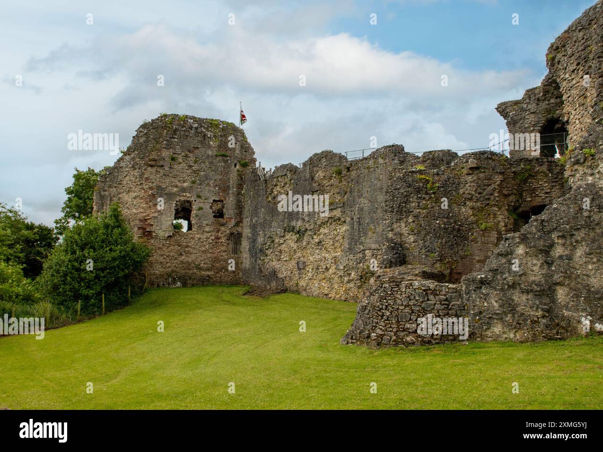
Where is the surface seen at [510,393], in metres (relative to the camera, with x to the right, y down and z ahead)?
(3.64, 2.92, 8.96)

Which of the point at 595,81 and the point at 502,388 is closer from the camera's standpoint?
the point at 502,388

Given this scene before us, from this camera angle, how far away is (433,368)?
1100cm

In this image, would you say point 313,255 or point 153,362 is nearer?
point 153,362

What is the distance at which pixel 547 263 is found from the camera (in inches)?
478

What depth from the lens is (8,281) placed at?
84.8 ft

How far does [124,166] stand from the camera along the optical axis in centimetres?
3113

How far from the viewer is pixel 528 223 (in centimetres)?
1258

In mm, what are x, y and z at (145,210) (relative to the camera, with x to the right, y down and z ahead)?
(-9185, -933, 30311)

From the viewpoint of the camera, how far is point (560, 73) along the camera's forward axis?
58.1 ft

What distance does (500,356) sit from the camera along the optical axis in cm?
1116

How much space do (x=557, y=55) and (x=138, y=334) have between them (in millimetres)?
18375

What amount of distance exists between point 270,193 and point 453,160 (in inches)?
482

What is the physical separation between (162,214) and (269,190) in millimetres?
6835

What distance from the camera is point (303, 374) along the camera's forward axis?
1174cm

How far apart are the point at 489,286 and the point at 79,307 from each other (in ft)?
67.0

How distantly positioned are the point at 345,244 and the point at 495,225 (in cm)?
671

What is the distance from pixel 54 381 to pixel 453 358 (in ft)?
34.9

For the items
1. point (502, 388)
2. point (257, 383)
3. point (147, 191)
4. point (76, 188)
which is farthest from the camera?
point (76, 188)

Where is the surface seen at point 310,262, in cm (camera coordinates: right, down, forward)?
(45, 176, 2469)

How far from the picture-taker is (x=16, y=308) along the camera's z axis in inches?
989

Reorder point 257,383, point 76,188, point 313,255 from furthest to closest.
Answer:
point 76,188, point 313,255, point 257,383
